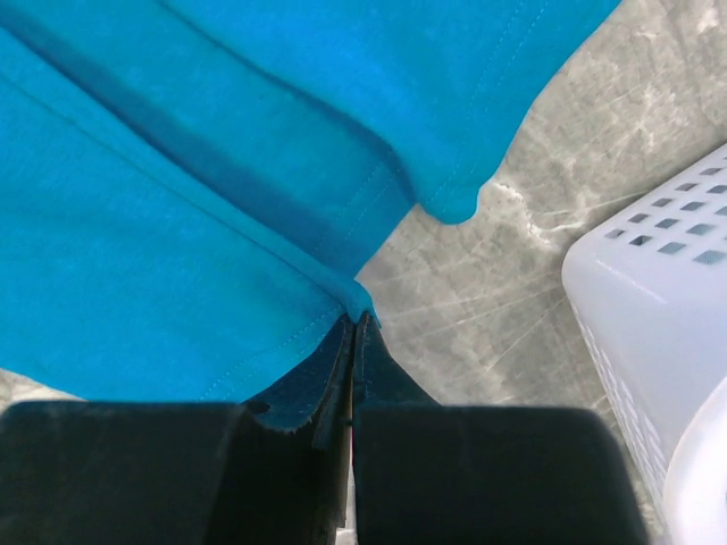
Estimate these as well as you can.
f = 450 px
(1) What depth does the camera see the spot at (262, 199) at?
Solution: 156 mm
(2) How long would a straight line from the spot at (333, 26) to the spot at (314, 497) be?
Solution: 127 mm
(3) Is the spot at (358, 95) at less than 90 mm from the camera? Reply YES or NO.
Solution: NO
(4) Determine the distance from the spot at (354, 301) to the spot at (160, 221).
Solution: 73 mm
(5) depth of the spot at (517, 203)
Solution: 173 mm
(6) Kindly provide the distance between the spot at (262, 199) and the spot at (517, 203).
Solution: 96 mm
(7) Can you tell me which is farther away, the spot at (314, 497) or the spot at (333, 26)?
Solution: the spot at (333, 26)
